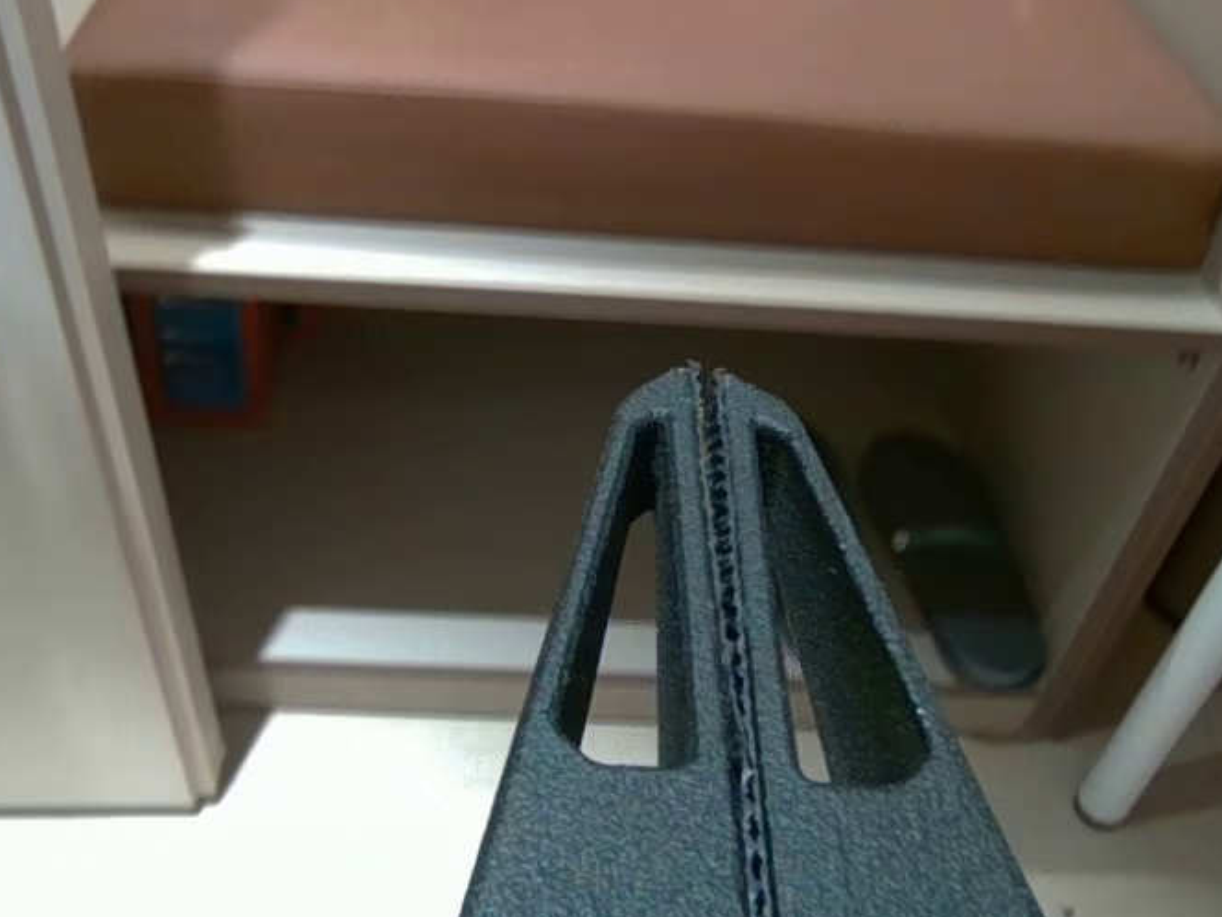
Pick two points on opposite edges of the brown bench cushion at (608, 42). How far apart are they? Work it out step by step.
Actual size ≈ 67.8 cm
Edges: (91, 12), (1186, 77)
Apparent size = √((1186 - 91)² + (77 - 12)²) = 1097 px
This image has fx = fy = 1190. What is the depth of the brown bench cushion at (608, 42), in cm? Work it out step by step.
Distance from the camera = focal length × actual size / apparent size = 1190 × 67.8 / 1097 = 73.5 cm
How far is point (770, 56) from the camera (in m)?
0.722
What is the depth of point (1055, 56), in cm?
75.5
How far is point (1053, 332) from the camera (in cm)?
71.3
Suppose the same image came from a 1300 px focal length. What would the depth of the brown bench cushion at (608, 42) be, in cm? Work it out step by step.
Distance from the camera = focal length × actual size / apparent size = 1300 × 67.8 / 1097 = 80.3 cm
